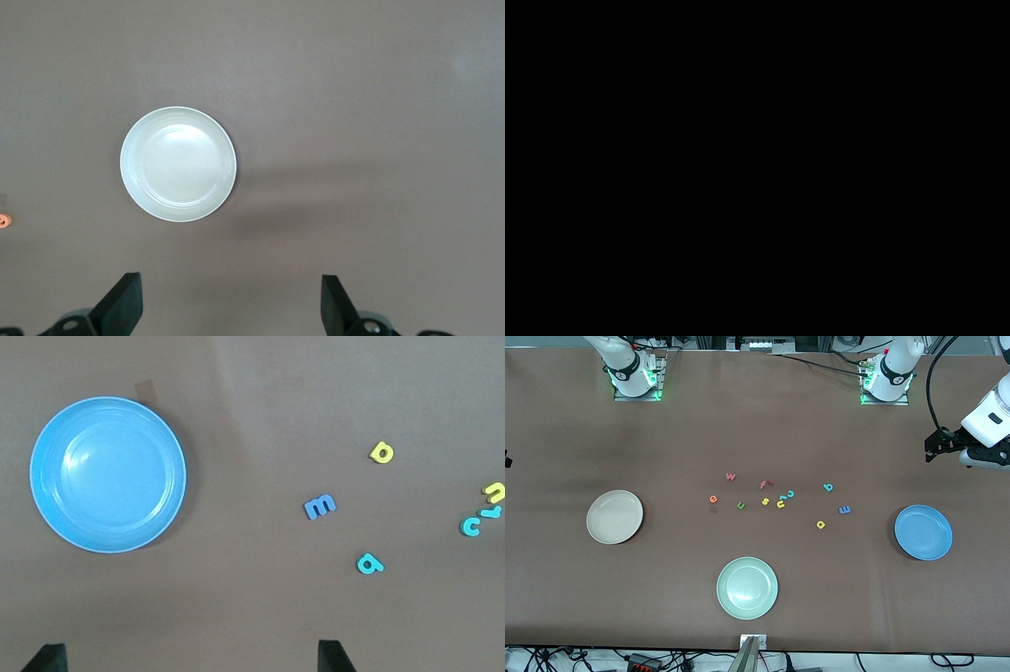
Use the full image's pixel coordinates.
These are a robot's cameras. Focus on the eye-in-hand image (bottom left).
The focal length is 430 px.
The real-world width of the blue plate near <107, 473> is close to 0.197 meters.
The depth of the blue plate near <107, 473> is 0.553 meters.
